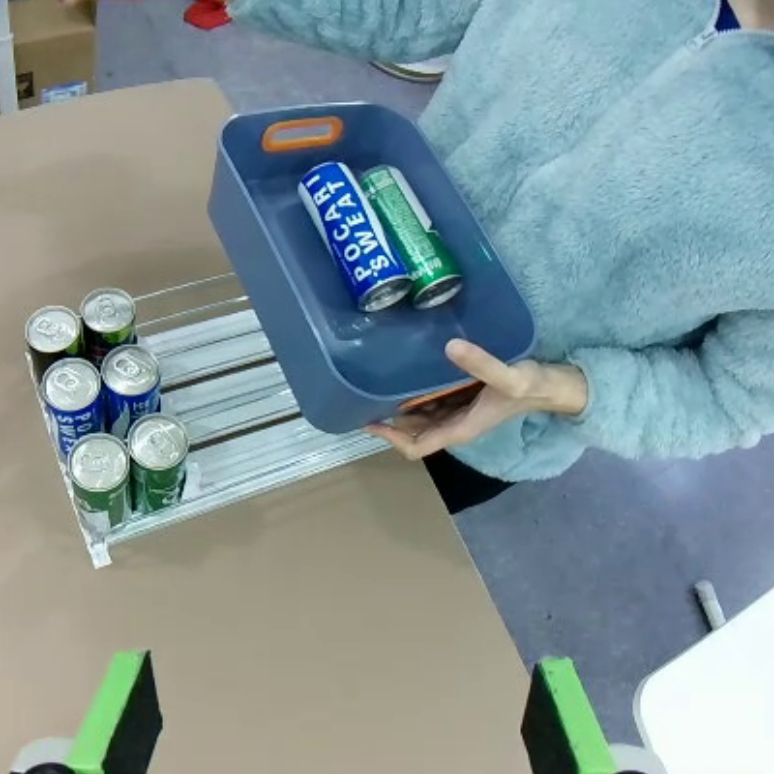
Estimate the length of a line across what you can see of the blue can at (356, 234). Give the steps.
Real size ≈ 4.8 cm
Endpoints: (329, 249), (379, 222)
Size in pixels = sqrt((379 - 329)^2 + (249 - 222)^2) = 57 px
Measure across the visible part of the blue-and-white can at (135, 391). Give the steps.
Real size ≈ 4.8 cm
Endpoints: (105, 391), (159, 391)
Size in pixels = 159 - 105 = 54 px
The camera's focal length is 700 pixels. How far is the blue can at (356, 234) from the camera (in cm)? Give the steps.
Depth = focal length * real size / size in pixels = 700 * 4.8 / 57 = 58.9 cm
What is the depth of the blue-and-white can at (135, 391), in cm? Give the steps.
Depth = focal length * real size / size in pixels = 700 * 4.8 / 54 = 62.2 cm
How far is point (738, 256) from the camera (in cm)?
45.7
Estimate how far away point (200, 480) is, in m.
0.71
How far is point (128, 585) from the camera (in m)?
0.66
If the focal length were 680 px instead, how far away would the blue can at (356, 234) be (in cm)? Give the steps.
Depth = focal length * real size / size in pixels = 680 * 4.8 / 57 = 57.3 cm
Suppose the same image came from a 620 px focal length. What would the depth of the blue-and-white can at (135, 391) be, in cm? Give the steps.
Depth = focal length * real size / size in pixels = 620 * 4.8 / 54 = 55.1 cm
